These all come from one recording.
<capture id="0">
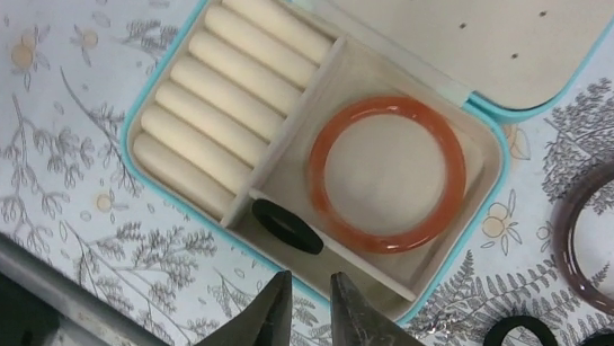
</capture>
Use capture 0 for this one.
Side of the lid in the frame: right.
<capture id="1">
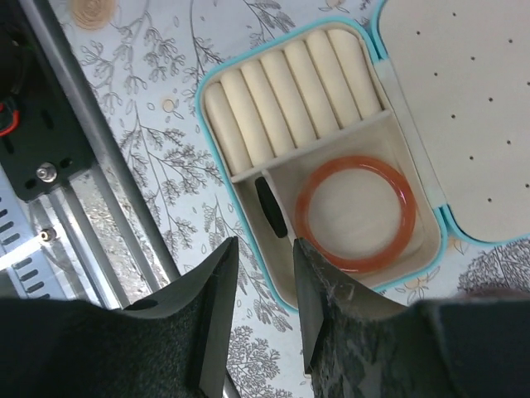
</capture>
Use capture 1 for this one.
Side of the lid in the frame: right.
